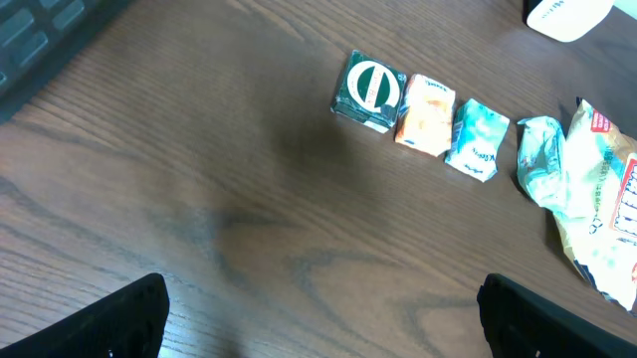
<question>Viewed in portrait after an anticlockwise quarter-turn, does the teal tissue packet near 542,178 lie toward the bottom or top?
1. bottom 2. top</question>
<answer>2</answer>
<question>Suppose the robot is aiming for the teal tissue packet near 542,178 but is positioned above the green pack by mistake. To fix this, should it move right or left?
1. right 2. left</question>
<answer>1</answer>
<question>If fog creeps into the image from the bottom edge, which of the teal tissue packet near 542,178 or the green pack is swallowed first?
1. the green pack 2. the teal tissue packet</question>
<answer>2</answer>
